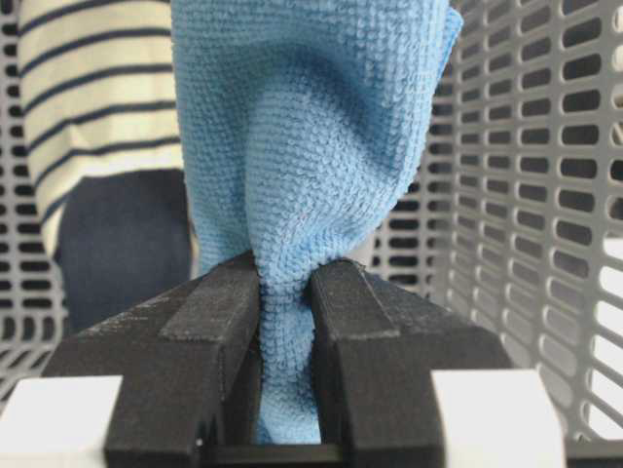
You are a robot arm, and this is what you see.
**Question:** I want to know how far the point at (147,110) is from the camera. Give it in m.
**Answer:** The depth is 0.299 metres.

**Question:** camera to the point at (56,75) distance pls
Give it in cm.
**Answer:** About 29.9 centimetres.

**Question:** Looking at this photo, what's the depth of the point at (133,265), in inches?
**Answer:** It's about 13.5 inches away.

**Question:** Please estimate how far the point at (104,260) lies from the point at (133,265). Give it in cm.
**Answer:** It comes to 1.6 centimetres.

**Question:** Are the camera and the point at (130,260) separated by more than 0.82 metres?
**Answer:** No.

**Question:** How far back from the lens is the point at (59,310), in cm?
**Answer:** 41.7 centimetres from the camera.

